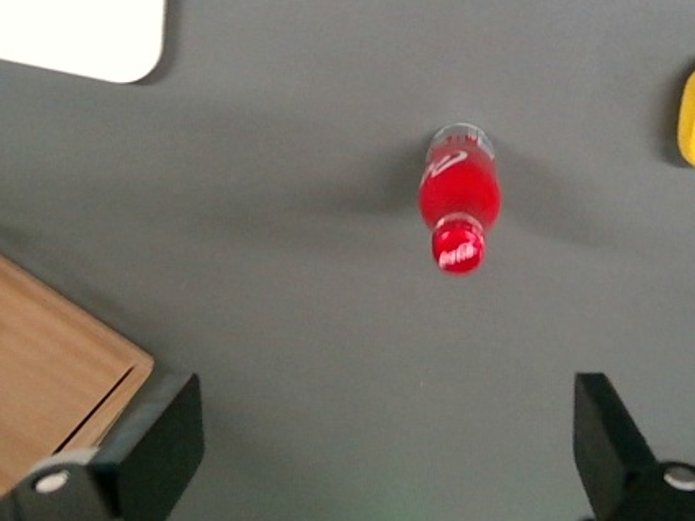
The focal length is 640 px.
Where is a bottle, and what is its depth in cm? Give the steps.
Pixel: (457, 184)
Edges: (419, 198), (500, 198)
Size in pixels = 500 − 419 = 81 px
True size ≈ 5.2 cm
Distance = focal length × true size ÷ size in pixels = 640 × 5.2 ÷ 81 = 41.1 cm
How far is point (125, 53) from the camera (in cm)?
48.9
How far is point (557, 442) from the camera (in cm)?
57.7
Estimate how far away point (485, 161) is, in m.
0.429
